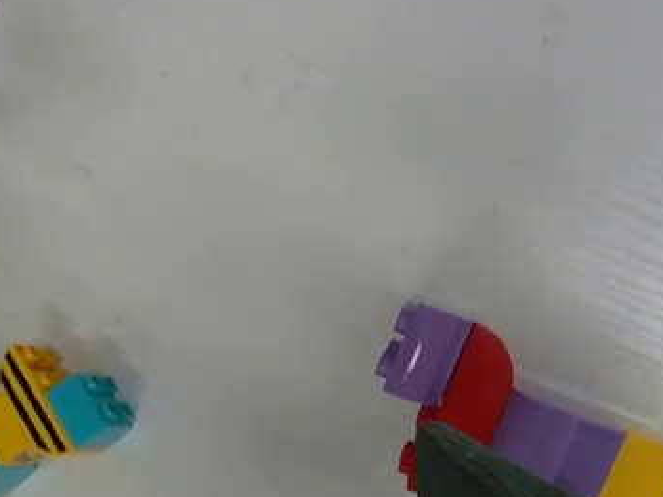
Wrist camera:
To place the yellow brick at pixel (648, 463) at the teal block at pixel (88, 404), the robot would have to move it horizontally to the left in the image.
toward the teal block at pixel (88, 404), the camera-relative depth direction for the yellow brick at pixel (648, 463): farther
